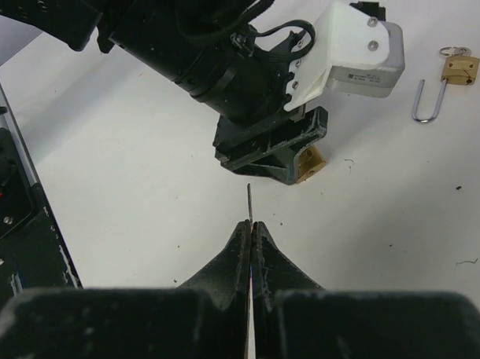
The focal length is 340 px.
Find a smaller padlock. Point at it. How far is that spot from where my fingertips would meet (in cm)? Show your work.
Where the fingertips would meet: at (251, 228), depth ≈ 15.0 cm
Smaller padlock: at (461, 66), depth ≈ 33.6 cm
Forward = object depth − fingertip depth = 33.6 − 15.0 = 18.6 cm
Right of the fingertips ≈ 20.7 cm
Down from the fingertips ≈ -14.0 cm
Distance = √(forward² + right² + down²) = √(18.6² + 20.7² + (-14.0)²) = 31.2 cm
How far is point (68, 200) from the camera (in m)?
0.44
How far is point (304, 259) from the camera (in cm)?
31.6
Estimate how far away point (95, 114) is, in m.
0.49
